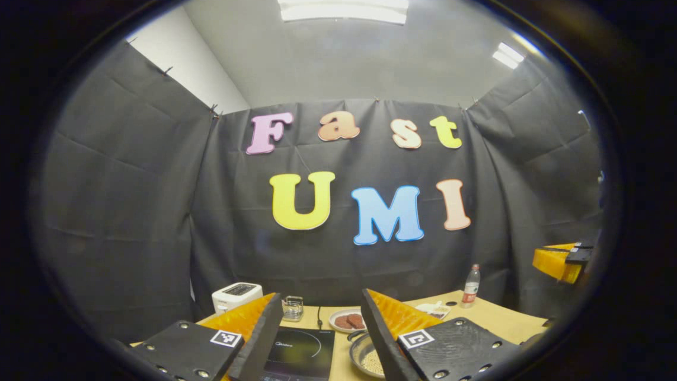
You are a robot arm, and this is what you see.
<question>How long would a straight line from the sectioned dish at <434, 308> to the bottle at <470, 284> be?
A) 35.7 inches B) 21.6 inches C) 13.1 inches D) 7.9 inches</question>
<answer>D) 7.9 inches</answer>
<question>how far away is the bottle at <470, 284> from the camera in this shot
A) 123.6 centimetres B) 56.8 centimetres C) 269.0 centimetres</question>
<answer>B) 56.8 centimetres</answer>
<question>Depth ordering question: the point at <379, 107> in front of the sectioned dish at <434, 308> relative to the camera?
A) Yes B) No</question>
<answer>B) No</answer>
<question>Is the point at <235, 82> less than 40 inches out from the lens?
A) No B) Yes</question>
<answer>A) No</answer>
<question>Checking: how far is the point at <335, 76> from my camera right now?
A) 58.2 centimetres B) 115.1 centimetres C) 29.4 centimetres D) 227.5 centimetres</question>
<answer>D) 227.5 centimetres</answer>
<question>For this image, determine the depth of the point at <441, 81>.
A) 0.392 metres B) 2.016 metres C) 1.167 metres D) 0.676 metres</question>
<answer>B) 2.016 metres</answer>
